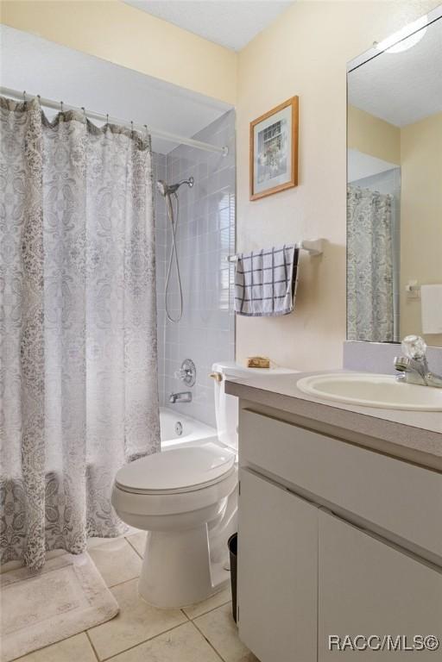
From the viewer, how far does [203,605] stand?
1435 mm

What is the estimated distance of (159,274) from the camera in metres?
3.11

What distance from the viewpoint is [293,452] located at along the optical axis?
964mm

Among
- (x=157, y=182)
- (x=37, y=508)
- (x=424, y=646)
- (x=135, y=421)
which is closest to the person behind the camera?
(x=424, y=646)

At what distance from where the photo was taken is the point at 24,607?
4.70ft

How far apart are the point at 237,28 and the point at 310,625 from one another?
2.55 m

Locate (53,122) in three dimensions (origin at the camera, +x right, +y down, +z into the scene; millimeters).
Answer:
(-745, -925, 1763)

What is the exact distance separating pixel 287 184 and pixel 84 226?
3.19 ft

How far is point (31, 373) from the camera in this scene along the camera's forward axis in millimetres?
1662

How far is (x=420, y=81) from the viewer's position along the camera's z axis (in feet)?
4.45

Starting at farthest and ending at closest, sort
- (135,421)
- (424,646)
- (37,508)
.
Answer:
(135,421), (37,508), (424,646)

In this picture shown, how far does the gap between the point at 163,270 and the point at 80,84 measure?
1.34m

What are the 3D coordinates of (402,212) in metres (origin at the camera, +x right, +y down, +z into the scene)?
(0.65, -0.42, 1.41)

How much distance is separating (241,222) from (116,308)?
0.89 metres

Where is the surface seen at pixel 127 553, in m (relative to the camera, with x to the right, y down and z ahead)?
(-0.42, 0.99, 1.77)

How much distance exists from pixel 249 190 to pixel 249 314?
27.9 inches

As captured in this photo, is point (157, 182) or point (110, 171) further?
point (157, 182)

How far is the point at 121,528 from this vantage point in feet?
6.26

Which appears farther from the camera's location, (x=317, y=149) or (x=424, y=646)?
(x=317, y=149)

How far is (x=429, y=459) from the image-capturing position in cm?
71

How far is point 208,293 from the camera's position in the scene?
2600mm

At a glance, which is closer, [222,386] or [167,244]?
[222,386]

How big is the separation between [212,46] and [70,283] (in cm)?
156
